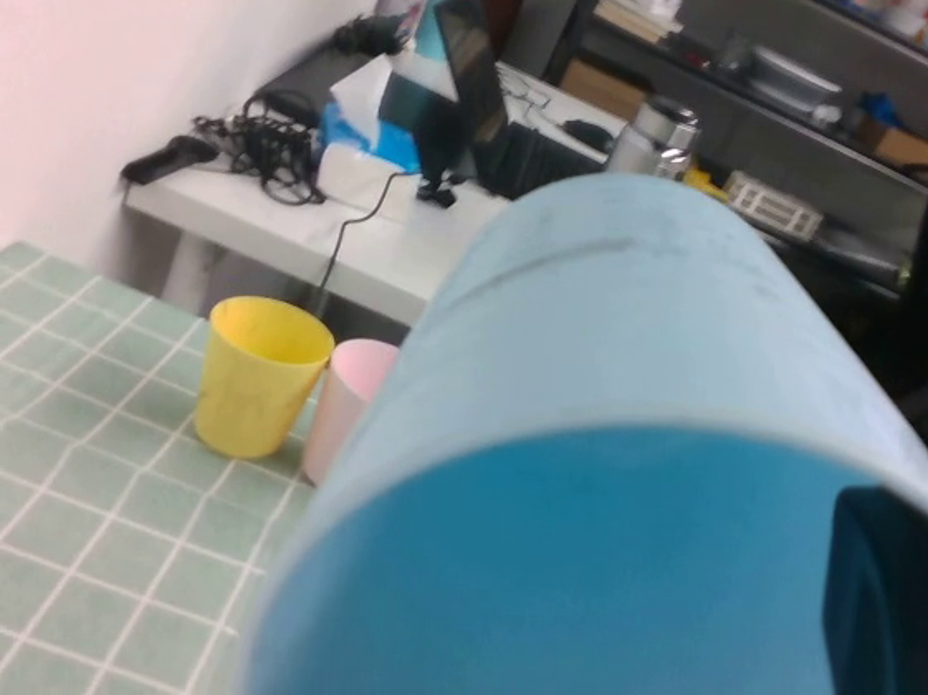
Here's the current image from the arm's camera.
the yellow cup at (248, 409) distance from lens: 24 in
the yellow cup at (248, 409) major axis length: 4 in
the pink cup at (361, 363) depth estimate: 26 in
